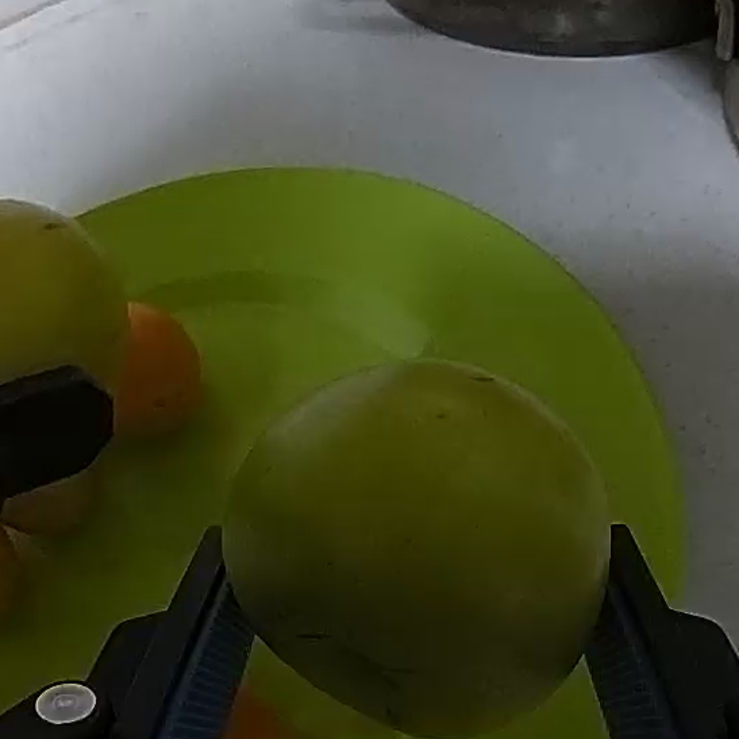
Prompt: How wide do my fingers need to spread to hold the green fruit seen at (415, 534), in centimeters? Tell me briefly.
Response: The width across the green fruit seen at (415, 534) works out to 4.6 cm.

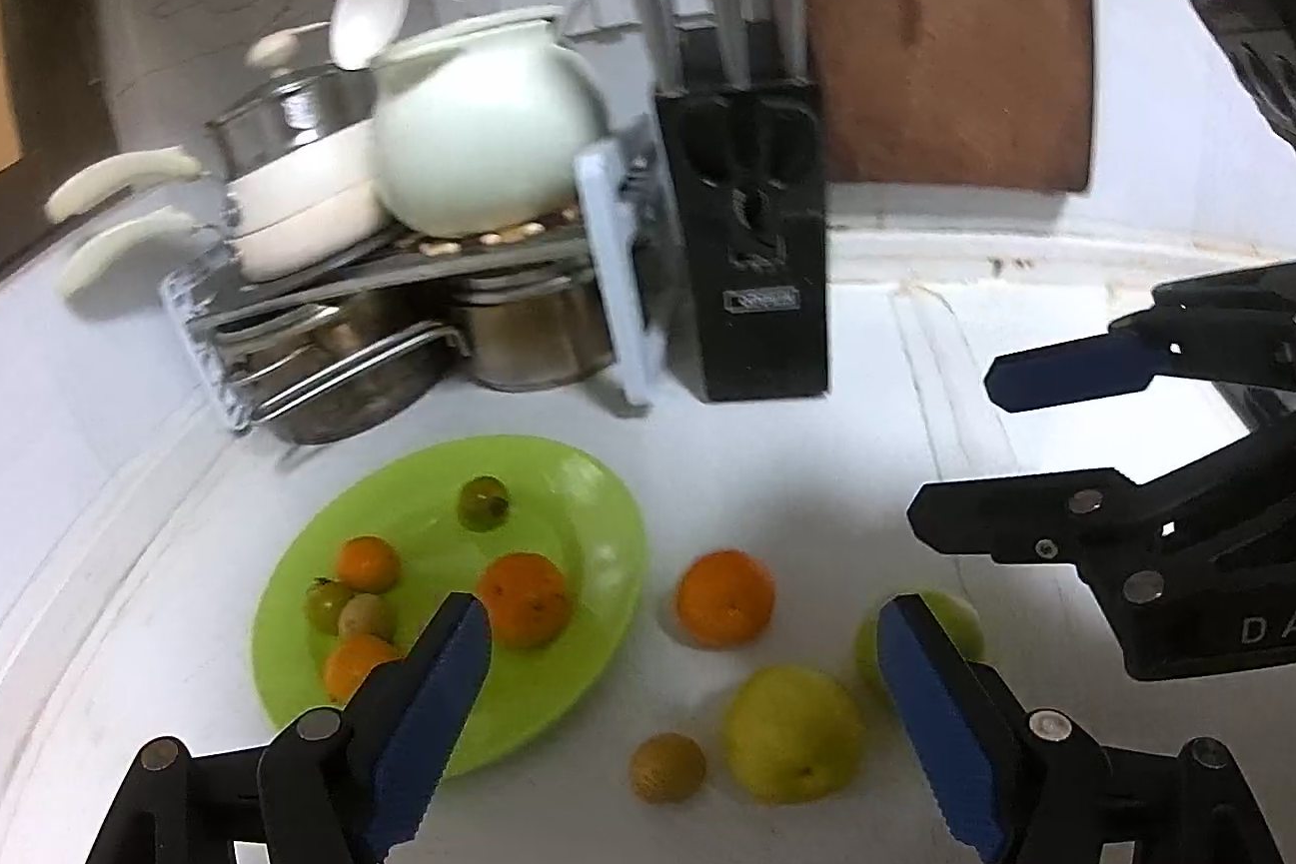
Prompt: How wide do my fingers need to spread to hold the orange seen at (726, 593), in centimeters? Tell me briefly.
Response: The width across the orange seen at (726, 593) works out to 4.0 cm.

